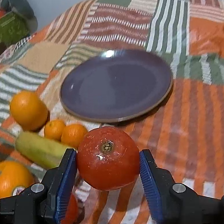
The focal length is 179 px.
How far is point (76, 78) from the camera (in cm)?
33.1
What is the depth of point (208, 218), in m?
0.058
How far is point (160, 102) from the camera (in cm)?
23.8
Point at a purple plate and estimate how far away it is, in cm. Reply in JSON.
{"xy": [116, 89], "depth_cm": 29.4}
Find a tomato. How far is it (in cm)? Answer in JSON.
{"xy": [108, 157], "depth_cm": 10.3}
